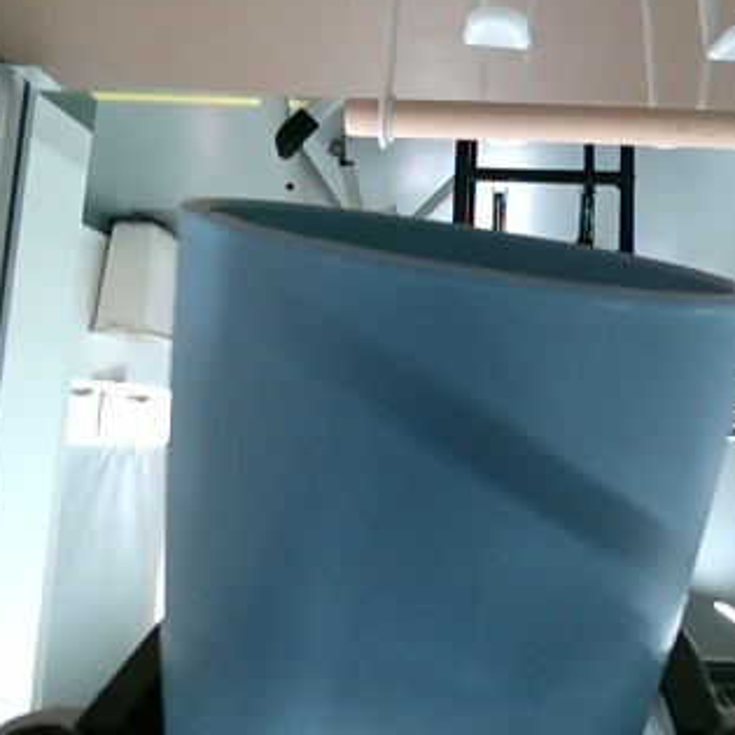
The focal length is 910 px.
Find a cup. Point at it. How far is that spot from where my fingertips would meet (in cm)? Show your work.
Where the fingertips would meet: at (422, 639), depth ~ 16.4 cm
Cup: at (423, 542), depth ~ 9.2 cm
Forward = object depth - fingertip depth = 9.2 - 16.4 = -7.2 cm
Right of the fingertips ~ 0.5 cm
Down from the fingertips ~ -3.7 cm
Straight-line distance = sqrt(forward**2 + right**2 + down**2) = sqrt((-7.2)**2 + 0.5**2 + (-3.7)**2) = 8.1 cm
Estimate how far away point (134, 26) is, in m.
0.64
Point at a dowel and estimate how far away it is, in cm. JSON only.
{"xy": [680, 129], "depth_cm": 31.9}
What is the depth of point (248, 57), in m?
0.69
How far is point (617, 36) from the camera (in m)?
0.63
